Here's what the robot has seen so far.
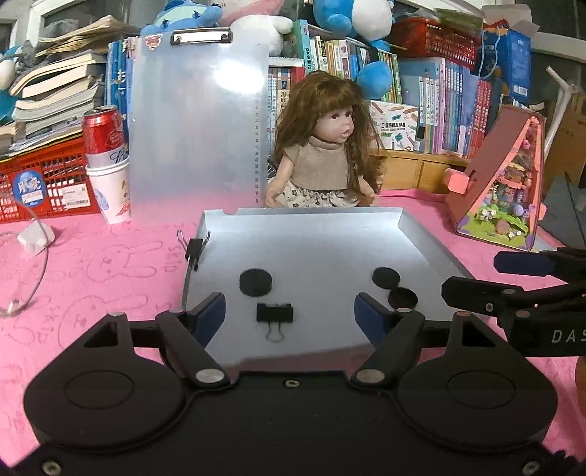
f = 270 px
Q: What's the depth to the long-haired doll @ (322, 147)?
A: around 16.0 inches
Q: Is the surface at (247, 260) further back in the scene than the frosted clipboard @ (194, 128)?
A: nope
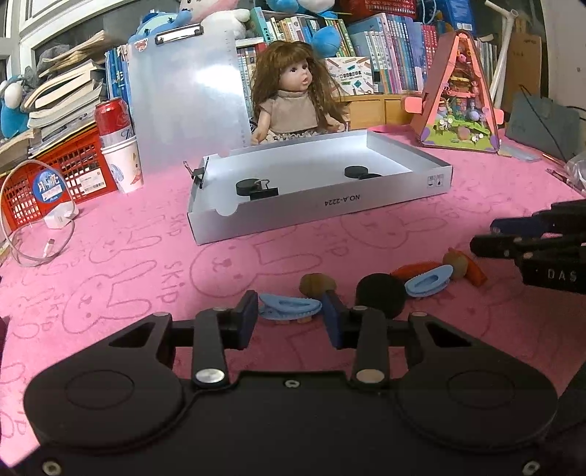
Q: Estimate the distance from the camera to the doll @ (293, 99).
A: around 18.9 inches
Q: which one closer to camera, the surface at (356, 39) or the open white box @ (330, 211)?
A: the open white box @ (330, 211)
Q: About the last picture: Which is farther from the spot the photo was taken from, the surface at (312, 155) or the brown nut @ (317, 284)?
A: the surface at (312, 155)
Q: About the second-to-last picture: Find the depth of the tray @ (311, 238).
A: around 14.5 inches
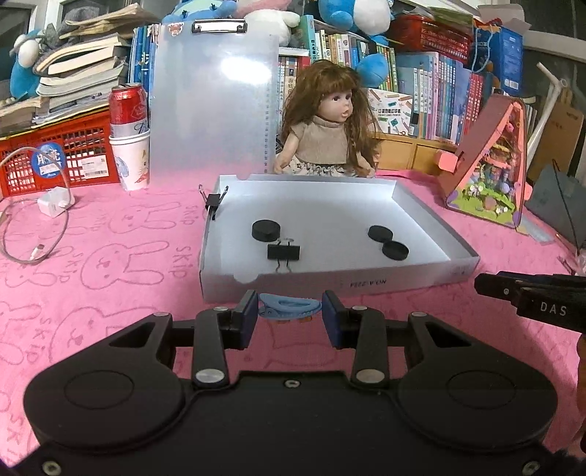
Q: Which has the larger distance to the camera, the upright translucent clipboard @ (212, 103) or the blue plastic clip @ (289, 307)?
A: the upright translucent clipboard
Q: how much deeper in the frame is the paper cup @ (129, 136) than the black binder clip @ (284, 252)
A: around 3.3 inches
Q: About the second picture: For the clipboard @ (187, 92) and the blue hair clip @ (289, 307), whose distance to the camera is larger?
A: the clipboard
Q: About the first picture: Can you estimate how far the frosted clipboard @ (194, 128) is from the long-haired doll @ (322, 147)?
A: around 7.9 inches
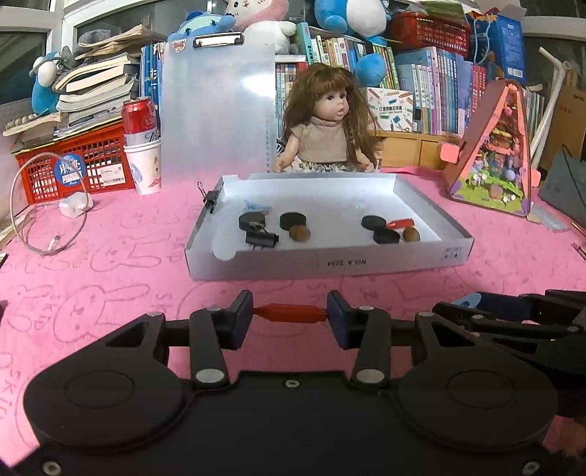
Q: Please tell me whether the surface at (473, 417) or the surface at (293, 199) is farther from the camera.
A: the surface at (293, 199)
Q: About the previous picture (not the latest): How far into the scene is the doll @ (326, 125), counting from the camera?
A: around 17.7 inches
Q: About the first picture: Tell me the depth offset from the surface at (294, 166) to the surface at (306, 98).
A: around -2.9 inches
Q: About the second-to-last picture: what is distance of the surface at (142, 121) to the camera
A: around 14.9 inches
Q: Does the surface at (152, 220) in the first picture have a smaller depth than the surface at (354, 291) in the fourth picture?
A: nope
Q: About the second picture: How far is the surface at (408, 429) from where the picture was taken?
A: around 1.6 inches
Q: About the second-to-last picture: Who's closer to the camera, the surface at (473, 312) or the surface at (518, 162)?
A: the surface at (473, 312)
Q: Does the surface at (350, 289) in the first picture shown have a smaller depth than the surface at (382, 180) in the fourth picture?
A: yep
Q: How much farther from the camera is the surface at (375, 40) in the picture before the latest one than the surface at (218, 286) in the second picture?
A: 12.8 inches
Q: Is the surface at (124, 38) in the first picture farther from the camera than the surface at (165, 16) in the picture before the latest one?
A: nope
